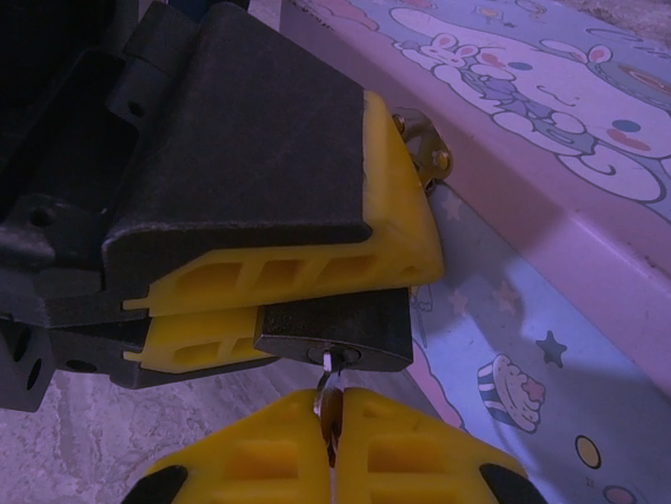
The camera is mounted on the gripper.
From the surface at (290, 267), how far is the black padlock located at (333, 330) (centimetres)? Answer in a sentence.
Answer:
Taking depth into account, the surface at (290, 267) and the black padlock located at (333, 330) are 1.7 cm apart.
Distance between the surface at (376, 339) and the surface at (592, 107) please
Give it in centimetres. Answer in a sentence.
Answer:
Measured point to point, the surface at (376, 339) and the surface at (592, 107) are 8.1 cm apart.
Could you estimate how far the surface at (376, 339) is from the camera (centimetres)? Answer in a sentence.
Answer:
Measured from the camera, the surface at (376, 339) is 9.1 cm away.
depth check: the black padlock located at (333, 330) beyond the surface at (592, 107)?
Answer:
No.
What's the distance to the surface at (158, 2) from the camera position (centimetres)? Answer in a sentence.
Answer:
Looking through the camera, the surface at (158, 2) is about 8.7 cm away.
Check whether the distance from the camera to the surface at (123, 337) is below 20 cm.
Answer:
Yes.
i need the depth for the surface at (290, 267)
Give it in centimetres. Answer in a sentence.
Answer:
The picture puts the surface at (290, 267) at a depth of 7.9 cm.
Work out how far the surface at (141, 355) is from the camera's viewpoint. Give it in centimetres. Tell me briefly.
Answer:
The surface at (141, 355) is at a depth of 8.7 cm.
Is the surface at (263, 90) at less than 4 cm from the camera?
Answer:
No.
